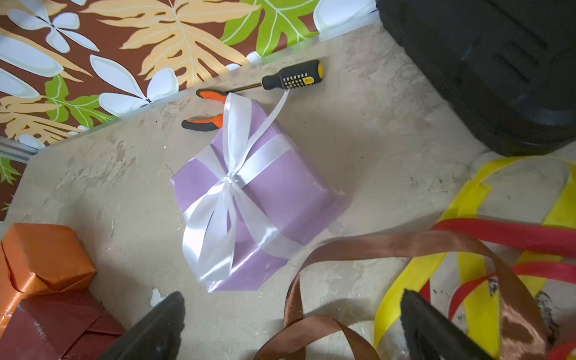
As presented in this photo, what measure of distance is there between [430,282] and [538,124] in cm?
13.7

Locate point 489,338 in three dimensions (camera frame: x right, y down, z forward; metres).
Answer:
(0.155, 0.114, 0.166)

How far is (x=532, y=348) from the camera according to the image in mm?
130

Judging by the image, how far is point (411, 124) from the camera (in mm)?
241

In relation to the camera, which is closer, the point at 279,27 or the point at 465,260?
the point at 465,260

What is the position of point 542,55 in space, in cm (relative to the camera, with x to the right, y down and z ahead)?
(18.2, -8.3, 15.3)

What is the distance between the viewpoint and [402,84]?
259mm

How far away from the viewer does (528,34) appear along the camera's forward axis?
0.160m

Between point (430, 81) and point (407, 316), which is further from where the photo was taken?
point (430, 81)

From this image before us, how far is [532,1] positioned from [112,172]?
0.609 m

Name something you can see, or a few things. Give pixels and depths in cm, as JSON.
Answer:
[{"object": "glossy lilac box", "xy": [285, 194], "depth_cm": 18.6}]

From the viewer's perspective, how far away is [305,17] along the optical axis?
0.341m

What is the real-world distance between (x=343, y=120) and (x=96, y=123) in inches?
24.51

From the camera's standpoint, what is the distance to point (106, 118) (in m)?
0.540

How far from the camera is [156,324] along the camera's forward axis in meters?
0.076

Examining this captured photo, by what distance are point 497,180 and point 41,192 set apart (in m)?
0.839

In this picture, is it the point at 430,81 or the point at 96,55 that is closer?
the point at 430,81

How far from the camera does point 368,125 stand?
0.854ft
